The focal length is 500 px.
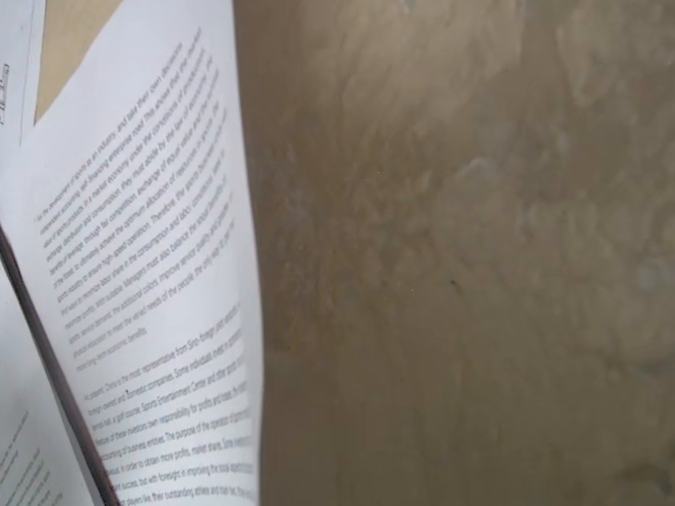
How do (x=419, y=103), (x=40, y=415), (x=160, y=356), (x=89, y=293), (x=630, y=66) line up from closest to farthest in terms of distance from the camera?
(x=630, y=66) < (x=419, y=103) < (x=160, y=356) < (x=89, y=293) < (x=40, y=415)

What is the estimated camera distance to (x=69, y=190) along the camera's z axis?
20.3cm

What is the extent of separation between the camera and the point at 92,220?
0.642 ft

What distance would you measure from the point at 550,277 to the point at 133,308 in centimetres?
14.5

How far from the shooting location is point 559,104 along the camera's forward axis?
0.105 meters

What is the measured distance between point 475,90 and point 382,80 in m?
0.022

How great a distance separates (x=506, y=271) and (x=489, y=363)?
1.9cm

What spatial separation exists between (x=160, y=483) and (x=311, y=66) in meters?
0.151

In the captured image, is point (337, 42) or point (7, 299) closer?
point (337, 42)

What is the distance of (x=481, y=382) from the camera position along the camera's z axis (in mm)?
115

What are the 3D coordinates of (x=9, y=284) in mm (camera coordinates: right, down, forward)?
(-173, 16, 238)

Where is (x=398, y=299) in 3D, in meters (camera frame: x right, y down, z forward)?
(0.014, 0.011, 0.125)

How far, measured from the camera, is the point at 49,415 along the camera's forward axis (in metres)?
0.219

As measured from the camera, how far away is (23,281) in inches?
9.19

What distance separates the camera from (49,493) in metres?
0.226

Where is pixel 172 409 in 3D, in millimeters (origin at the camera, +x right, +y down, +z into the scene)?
(-61, 54, 174)

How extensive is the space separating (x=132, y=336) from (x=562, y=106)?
15.8 centimetres

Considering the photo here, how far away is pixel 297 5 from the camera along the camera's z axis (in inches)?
5.34

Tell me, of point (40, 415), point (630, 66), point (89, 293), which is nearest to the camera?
point (630, 66)

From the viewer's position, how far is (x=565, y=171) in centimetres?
10.5

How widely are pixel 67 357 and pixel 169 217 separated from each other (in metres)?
0.100

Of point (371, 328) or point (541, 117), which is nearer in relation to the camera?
point (541, 117)

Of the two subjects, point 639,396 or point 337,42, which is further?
point 337,42
